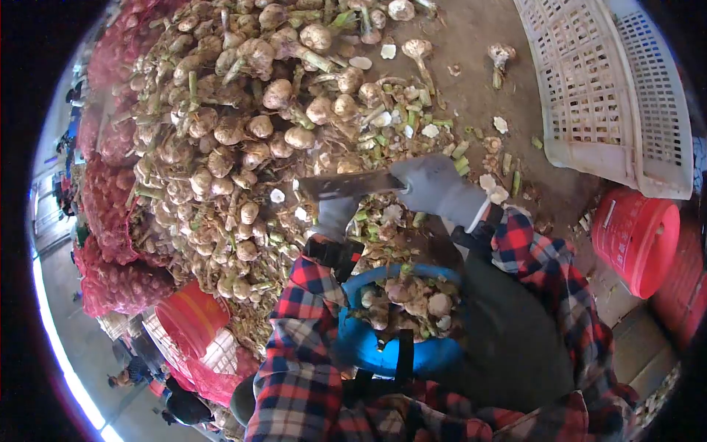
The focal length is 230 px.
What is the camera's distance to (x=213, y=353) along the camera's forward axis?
653 mm

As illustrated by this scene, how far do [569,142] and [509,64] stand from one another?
227 millimetres

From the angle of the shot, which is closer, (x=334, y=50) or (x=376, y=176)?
(x=376, y=176)

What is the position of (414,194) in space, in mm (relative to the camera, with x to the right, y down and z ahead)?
(52, -35, 285)

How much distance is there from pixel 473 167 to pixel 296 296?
40.6 cm

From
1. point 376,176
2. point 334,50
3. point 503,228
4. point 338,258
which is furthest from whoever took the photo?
point 334,50

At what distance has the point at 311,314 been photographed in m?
0.278

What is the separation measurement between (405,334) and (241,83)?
0.628 meters

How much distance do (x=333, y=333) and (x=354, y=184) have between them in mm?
221

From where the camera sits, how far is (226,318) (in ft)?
2.314

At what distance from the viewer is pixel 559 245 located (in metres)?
0.219

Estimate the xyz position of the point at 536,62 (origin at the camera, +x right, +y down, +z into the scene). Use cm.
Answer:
(37.0, -36.5, 31.4)

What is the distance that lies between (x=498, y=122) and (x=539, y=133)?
11.5 cm

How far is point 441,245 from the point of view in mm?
495

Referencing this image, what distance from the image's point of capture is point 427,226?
482 millimetres

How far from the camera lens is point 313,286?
0.938 feet

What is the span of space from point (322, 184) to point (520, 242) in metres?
0.242

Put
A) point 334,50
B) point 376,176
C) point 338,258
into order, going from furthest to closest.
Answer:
point 334,50
point 338,258
point 376,176

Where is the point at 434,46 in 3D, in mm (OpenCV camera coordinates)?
(131, -379, 364)

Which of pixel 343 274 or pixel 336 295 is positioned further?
pixel 343 274

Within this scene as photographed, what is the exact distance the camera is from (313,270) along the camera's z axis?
0.290m

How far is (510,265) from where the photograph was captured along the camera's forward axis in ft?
0.814
